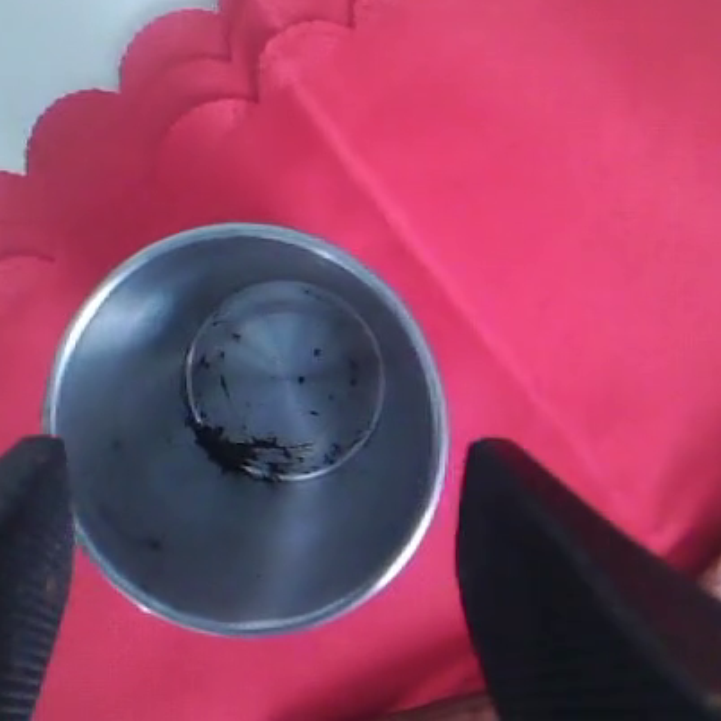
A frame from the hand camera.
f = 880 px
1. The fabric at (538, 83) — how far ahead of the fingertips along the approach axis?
The axial distance from the jaws to the fabric at (538, 83) is 13.5 centimetres.
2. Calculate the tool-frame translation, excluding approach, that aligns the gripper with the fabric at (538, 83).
To line the gripper up with the fabric at (538, 83) in its own frame, it should move 7.4 centimetres to the right and 3.4 centimetres up.
